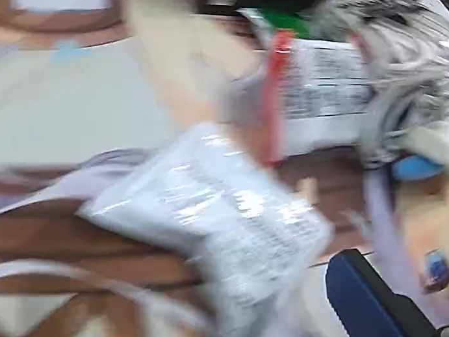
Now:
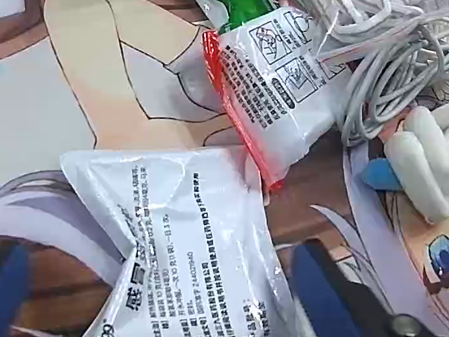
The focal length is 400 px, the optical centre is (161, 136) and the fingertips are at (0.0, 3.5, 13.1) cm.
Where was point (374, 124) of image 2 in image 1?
[389, 152]
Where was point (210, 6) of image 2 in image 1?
[270, 38]
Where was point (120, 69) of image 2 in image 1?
[196, 77]
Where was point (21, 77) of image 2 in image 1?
[104, 66]
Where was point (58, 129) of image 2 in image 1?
[143, 118]
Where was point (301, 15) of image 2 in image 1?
[355, 54]
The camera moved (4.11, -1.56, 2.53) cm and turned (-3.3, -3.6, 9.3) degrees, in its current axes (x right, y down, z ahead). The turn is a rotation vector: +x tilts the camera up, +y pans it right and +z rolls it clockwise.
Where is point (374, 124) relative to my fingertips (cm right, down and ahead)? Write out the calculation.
Match in image 1: (389, 152)
Lens distortion: too large to triangulate
Estimated depth ~ 14.2 cm
Right of the camera ~ 8.4 cm
Down from the camera ~ -0.5 cm
From the fingertips = (right, down, depth) - fingertips = (8.4, -0.5, 14.2) - (0.0, 3.5, 13.1) = (8.4, -4.0, 1.1) cm
Would the fingertips close on that exact spot? no
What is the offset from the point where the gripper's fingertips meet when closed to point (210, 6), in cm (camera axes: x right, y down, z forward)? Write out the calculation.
Match in image 1: (270, 38)
Lens distortion: small
Corrected for the turn = (270, 38) rotated by (3.3, 3.6, -9.3) degrees = (280, -8)
Parallax in x = 280 - 210 = 70 px
Pixels from centre = 280 - 161 = 119 px
Depth = (focal length * move right - pixels from centre * move ahead) / parallax = (400 * 4.11 - 119 * 2.53) / 70 = (1644 - 301.07) / 70 = 1342.93 / 70 = 19.2 cm
Right of the camera ~ 2.5 cm
Down from the camera ~ -6.5 cm
From the fingertips = (right, down, depth) - fingertips = (2.5, -6.5, 19.2) - (0.0, 3.5, 13.1) = (2.5, -10.0, 6.1) cm
Would the fingertips close on that exact spot? no
